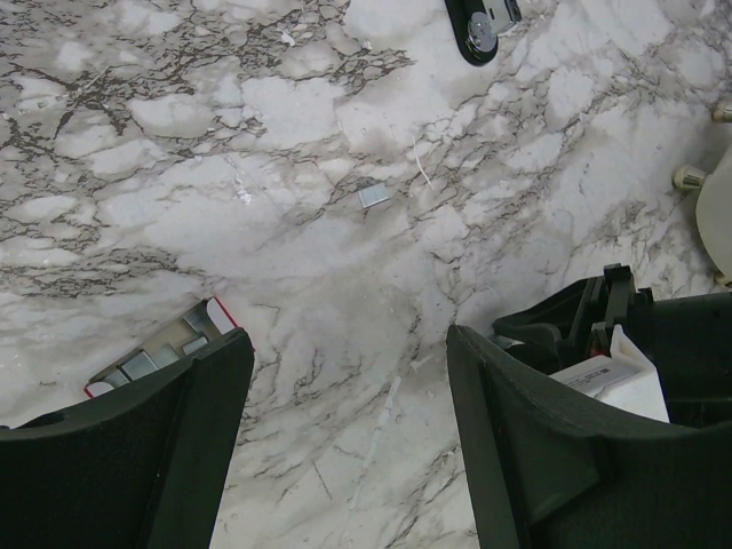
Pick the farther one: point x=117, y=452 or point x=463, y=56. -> Point x=463, y=56
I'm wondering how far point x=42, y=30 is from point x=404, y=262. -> 22.6 centimetres
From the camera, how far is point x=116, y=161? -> 21.9 centimetres
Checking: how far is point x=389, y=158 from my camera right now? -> 30.0 centimetres
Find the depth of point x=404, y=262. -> 30.8 centimetres
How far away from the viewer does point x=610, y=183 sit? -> 42.9 centimetres
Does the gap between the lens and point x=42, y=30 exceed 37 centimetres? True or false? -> False
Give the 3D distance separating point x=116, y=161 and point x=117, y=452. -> 19.3 centimetres
